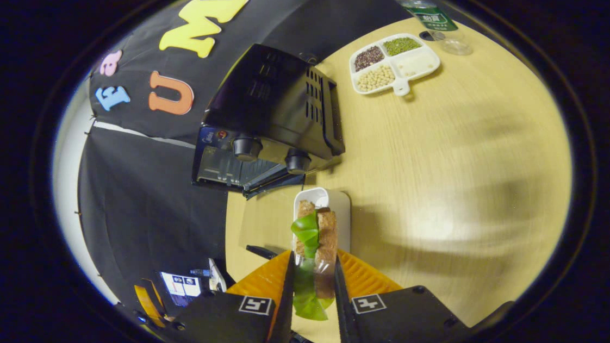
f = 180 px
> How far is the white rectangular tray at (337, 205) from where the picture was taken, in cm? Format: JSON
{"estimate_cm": 21.8}
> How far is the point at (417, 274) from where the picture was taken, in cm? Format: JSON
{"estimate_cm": 13.1}
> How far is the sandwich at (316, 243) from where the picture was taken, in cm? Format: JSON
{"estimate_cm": 11.7}
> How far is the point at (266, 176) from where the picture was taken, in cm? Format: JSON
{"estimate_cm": 36.9}
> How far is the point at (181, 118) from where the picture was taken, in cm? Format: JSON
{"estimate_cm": 80.3}
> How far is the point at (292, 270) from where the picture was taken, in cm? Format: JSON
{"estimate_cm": 10.8}
